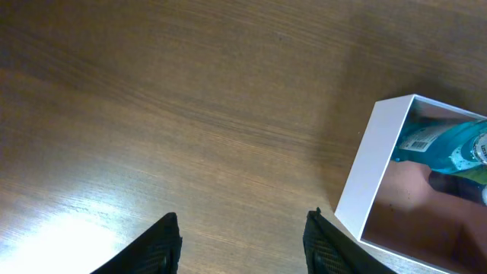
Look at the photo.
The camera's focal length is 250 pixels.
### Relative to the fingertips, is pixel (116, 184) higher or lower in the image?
higher

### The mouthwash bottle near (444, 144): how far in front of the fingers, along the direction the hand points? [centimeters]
16.7

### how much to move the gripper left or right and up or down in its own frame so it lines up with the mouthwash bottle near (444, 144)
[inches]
right: 8.6, down: 2.1

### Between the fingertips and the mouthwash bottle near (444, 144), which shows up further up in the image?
the mouthwash bottle near (444, 144)

